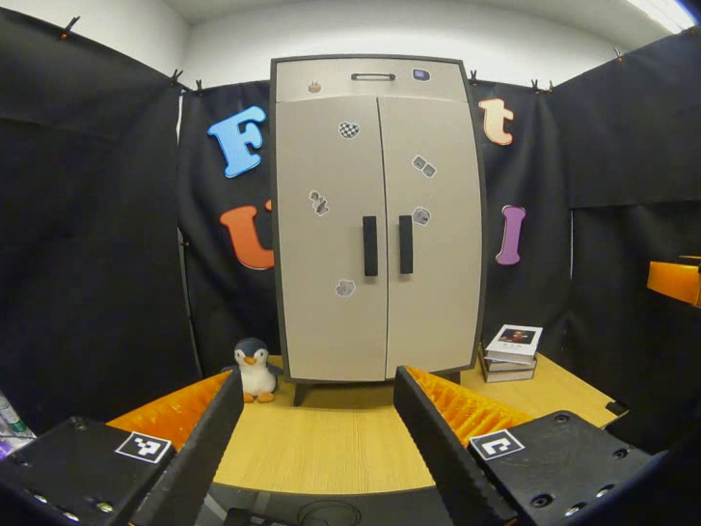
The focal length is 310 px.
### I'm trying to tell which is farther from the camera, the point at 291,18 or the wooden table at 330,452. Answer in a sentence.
Between the point at 291,18 and the wooden table at 330,452, the more distant from the lens is the point at 291,18.

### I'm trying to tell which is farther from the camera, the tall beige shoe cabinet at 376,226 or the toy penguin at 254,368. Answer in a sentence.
Between the tall beige shoe cabinet at 376,226 and the toy penguin at 254,368, the more distant from the lens is the toy penguin.

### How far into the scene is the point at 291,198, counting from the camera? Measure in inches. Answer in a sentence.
Measured from the camera, the point at 291,198 is 26.3 in away.

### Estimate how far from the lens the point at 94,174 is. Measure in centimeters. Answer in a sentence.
The depth of the point at 94,174 is 69.3 cm.

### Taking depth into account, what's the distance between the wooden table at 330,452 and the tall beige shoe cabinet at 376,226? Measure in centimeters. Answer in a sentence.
The 3D distance between the wooden table at 330,452 and the tall beige shoe cabinet at 376,226 comes to 63.4 cm.

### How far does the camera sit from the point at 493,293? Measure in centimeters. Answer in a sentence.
The distance between the lens and the point at 493,293 is 129.8 cm.

